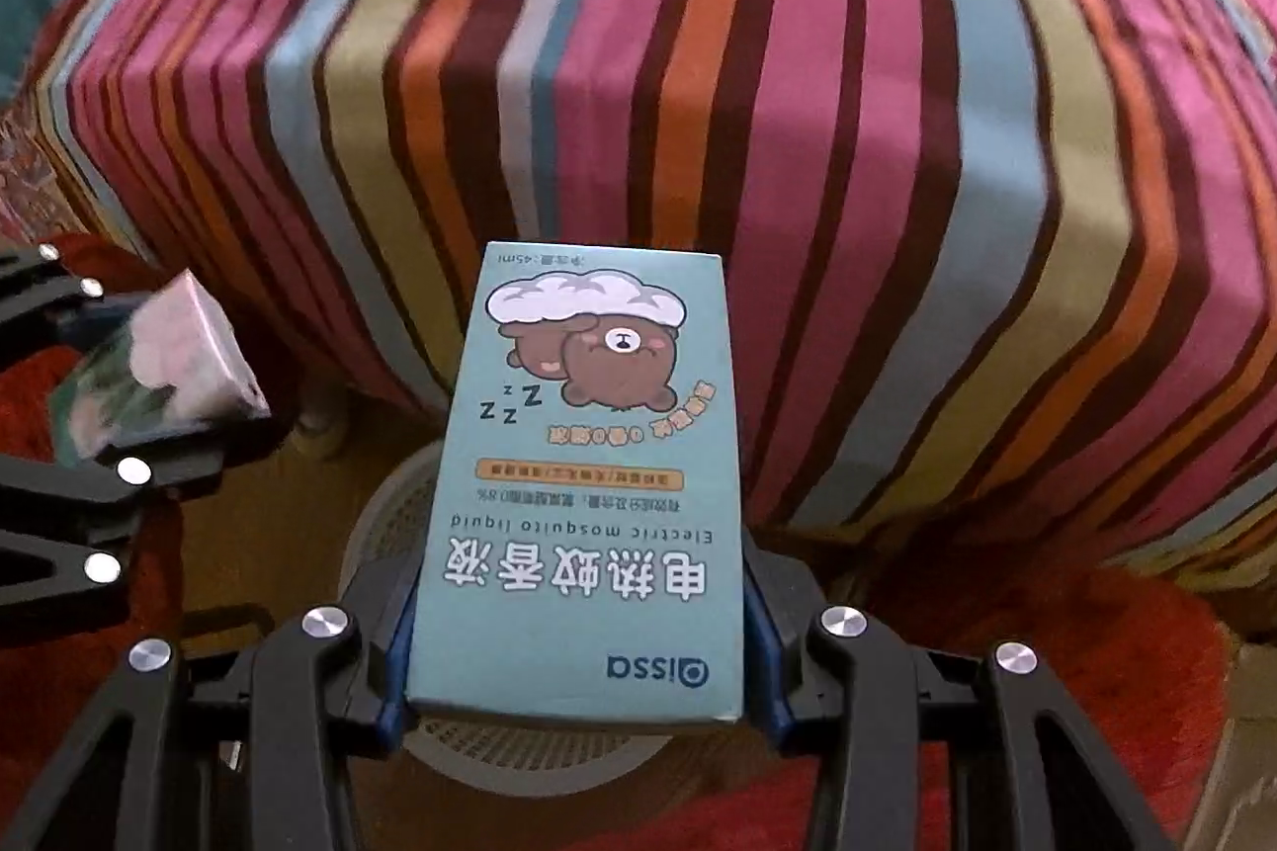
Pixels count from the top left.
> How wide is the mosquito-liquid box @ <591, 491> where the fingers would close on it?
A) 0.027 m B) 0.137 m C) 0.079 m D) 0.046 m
D)
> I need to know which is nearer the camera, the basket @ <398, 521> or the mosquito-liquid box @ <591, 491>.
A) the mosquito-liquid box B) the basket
A)
